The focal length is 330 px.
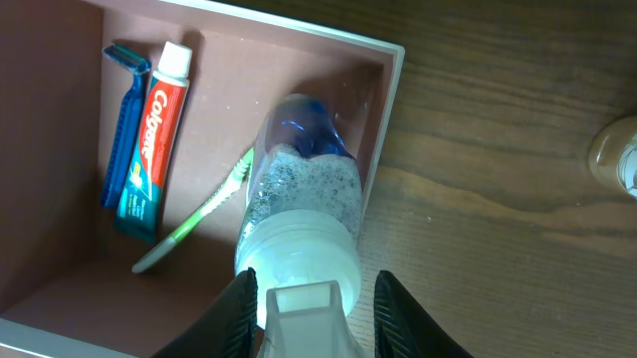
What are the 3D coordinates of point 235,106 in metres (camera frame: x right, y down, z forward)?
(-0.056, -0.049, 0.220)

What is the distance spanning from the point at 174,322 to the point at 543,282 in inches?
10.14

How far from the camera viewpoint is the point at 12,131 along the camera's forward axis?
0.553ft

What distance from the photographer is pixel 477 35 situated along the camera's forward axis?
7.75 inches

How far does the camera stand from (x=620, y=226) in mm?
217

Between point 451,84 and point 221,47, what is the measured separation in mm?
149

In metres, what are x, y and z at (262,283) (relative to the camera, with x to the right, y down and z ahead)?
(-0.017, 0.031, 0.098)

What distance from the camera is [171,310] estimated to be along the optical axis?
22.5 centimetres

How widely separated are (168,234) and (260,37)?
16.1cm

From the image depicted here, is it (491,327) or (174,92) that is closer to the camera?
(174,92)

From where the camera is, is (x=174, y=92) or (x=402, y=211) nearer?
(x=174, y=92)

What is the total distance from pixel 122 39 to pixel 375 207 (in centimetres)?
20.6

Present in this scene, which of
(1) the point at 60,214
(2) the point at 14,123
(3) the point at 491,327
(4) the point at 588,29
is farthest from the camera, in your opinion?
(3) the point at 491,327

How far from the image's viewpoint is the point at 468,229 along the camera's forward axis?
228 millimetres

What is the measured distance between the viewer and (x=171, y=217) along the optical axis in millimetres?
245

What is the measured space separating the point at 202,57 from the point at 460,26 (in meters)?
0.164

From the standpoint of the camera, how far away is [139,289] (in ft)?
0.783

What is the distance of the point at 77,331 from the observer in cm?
19.1

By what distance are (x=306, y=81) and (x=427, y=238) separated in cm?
13.7

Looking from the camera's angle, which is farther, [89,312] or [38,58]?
[89,312]

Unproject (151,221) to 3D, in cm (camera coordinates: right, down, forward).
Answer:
(-12.3, 3.1, 23.7)

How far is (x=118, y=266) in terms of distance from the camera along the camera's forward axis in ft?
0.831

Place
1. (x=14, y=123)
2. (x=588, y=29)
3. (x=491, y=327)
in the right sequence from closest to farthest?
1. (x=14, y=123)
2. (x=588, y=29)
3. (x=491, y=327)
